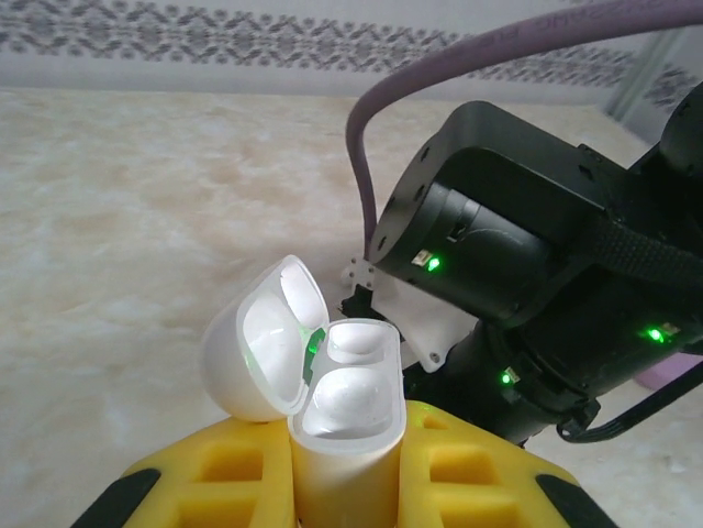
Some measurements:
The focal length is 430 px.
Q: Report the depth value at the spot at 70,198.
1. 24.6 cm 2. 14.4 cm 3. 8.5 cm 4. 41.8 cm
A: 4. 41.8 cm
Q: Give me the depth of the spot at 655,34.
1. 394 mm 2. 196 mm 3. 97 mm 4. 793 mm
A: 4. 793 mm
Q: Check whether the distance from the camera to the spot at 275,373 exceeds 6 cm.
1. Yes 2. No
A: 1. Yes
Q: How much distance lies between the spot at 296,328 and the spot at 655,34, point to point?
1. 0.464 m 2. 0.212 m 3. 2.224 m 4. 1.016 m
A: 4. 1.016 m
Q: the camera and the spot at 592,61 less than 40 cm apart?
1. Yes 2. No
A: 2. No
